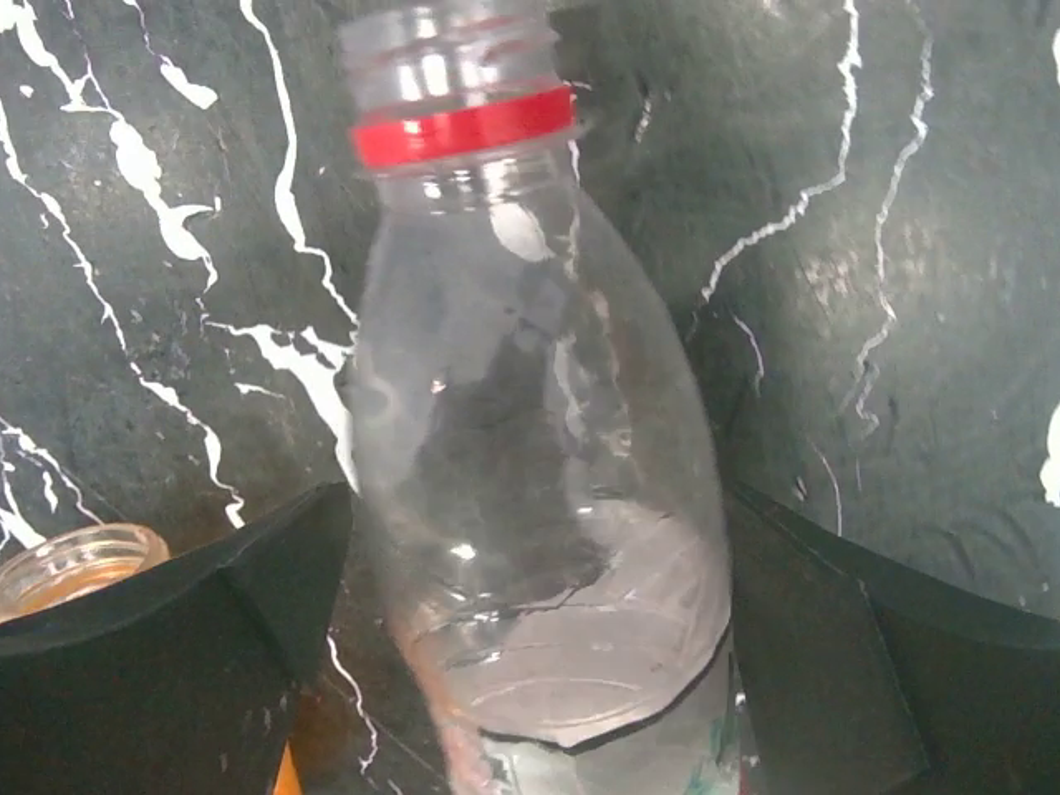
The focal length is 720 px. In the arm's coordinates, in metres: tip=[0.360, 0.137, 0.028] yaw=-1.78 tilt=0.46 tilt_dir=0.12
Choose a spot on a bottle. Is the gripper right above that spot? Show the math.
Bottle: at (544, 534)
Going straight down, the gripper lands at: (528, 496)
Error right in the picture: about 0.007 m
Error up in the picture: about 0.012 m, ignoring height (the point only appears below the landing spot because of the viewpoint)
Picture right, in the arm's axes = (cos(yaw), sin(yaw)) = (cos(-1.78), sin(-1.78)) = (-0.208, -0.978)
Picture up, in the arm's axes = (-sin(yaw), cos(yaw)) = (0.978, -0.208)
Move = error right * picture right + error up * picture up = 0.007 * (-0.208, -0.978) + 0.012 * (0.978, -0.208) = (0.010, -0.009) m
New position = tip + move = (0.360, 0.137) + (0.010, -0.009) = (0.370, 0.128) m
Length of the move = sqrt(0.010^2 + (-0.009)^2) = 0.013 m
Lined up (within 0.02 m)? 0.013 < 0.02, so yes
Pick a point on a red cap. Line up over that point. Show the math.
Red cap: at (403, 141)
Going straight down, the gripper lands at: (528, 496)
Error right in the picture: about -0.017 m
Error up in the picture: about 0.070 m
Picture right, in the arm's axes = (cos(yaw), sin(yaw)) = (cos(-1.78), sin(-1.78)) = (-0.208, -0.978)
Picture up, in the arm's axes = (-sin(yaw), cos(yaw)) = (0.978, -0.208)
Move = error right * picture right + error up * picture up = -0.017 * (-0.208, -0.978) + 0.070 * (0.978, -0.208) = (0.072, 0.002) m
New position = tip + move = (0.360, 0.137) + (0.072, 0.002) = (0.432, 0.139) m
Length of the move = sqrt(0.072^2 + 0.002^2) = 0.072 m
Already lined up (within 0.02 m)? 0.072 >= 0.02, so no
